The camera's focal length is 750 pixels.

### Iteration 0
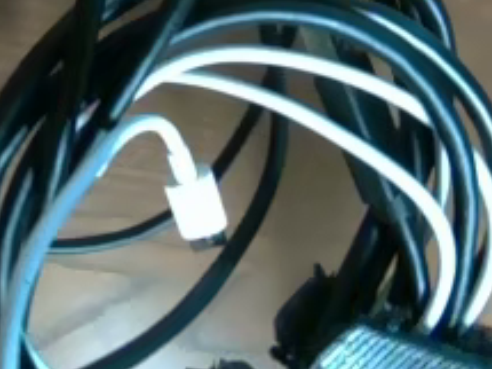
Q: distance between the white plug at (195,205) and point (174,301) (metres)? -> Straight line: 0.209 m.

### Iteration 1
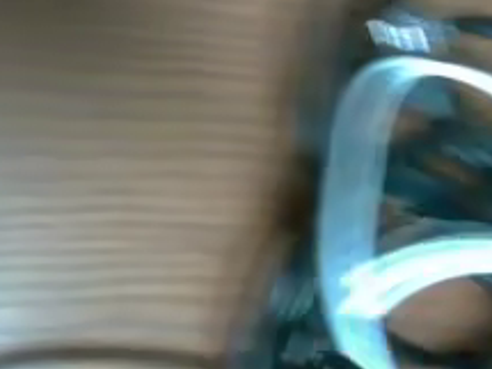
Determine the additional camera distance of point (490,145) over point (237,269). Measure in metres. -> Approximately 0.038 m.
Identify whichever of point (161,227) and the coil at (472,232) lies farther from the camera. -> The coil at (472,232) is the more distant one.
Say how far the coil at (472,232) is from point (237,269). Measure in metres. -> It comes to 0.072 m.

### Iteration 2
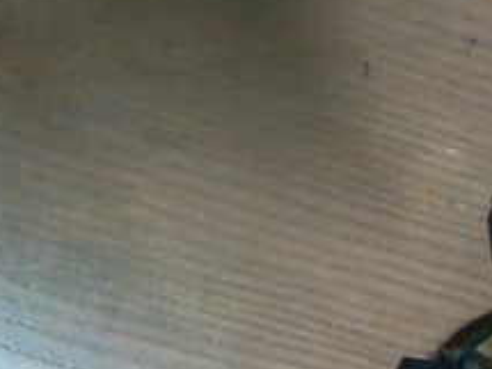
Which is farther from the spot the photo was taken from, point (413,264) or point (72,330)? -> Point (413,264) is the farther one.
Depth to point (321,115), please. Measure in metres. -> It's 0.236 m away.
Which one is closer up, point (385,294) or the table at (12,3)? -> The table at (12,3) is closer to the camera.
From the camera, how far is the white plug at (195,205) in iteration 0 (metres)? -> The white plug at (195,205) in iteration 0 sits about 0.157 m away.

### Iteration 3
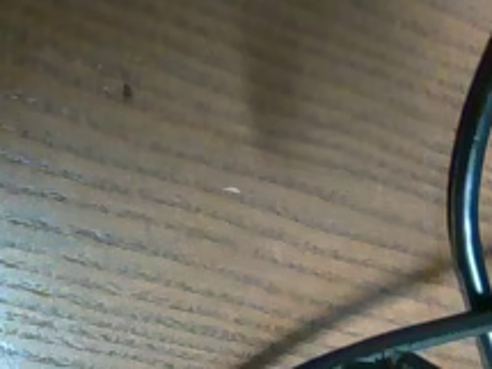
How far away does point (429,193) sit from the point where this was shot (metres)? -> Its depth is about 0.152 m.
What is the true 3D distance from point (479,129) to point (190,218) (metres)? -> Best guess: 0.058 m.

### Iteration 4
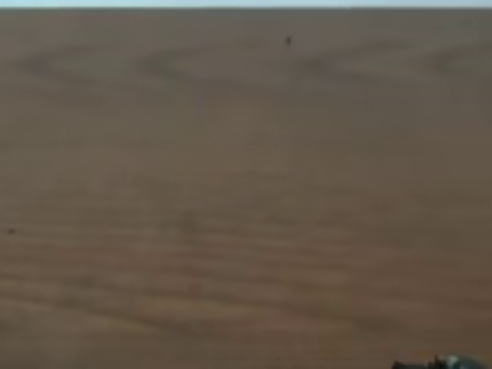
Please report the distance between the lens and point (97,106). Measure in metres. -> I'd estimate 0.475 m.
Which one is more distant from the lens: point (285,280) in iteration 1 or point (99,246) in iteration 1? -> Point (285,280) in iteration 1 is deeper.
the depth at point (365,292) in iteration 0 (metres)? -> Point (365,292) in iteration 0 sits about 0.166 m away.
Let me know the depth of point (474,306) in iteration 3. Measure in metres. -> Roughly 0.166 m from the viewpoint.
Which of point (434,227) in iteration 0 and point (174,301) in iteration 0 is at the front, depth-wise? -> Point (434,227) in iteration 0 sits closer.
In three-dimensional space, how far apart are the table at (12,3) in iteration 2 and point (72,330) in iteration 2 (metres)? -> They're about 0.094 m apart.
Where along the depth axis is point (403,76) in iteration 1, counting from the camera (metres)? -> It's about 0.220 m away.
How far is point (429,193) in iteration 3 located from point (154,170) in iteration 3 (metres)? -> 0.056 m or so.
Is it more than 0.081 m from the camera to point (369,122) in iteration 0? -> yes
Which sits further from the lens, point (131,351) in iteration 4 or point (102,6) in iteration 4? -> Point (102,6) in iteration 4 is further away.
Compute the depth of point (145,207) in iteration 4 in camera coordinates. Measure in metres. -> I'd say 0.396 m.
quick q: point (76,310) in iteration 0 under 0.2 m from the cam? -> no
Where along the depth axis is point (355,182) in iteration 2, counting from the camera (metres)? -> Depth: 0.241 m.
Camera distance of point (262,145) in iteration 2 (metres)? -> Close to 0.228 m.
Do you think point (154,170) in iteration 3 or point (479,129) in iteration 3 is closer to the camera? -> It looks like point (154,170) in iteration 3 is nearer.
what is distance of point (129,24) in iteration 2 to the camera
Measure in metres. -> 0.211 m or so.
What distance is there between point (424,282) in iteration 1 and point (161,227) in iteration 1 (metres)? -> Close to 0.080 m.
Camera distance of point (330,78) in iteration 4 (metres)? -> It's roughly 0.537 m from the lens.
